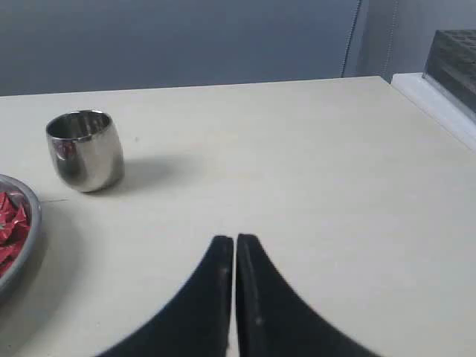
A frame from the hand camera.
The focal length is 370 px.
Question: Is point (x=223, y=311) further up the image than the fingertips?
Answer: No.

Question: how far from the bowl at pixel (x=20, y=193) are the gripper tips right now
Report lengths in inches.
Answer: That's about 12.9in.

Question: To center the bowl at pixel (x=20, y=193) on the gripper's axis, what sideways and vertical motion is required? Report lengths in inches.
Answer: The gripper should go 8.3in left and 3.4in down.

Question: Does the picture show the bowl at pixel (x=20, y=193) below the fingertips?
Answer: No.

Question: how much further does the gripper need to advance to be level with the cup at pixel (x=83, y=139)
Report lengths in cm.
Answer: 25.6cm in the pointing direction.

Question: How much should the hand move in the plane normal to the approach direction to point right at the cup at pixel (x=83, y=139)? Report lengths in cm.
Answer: Move 15.1cm left and 3.6cm down.

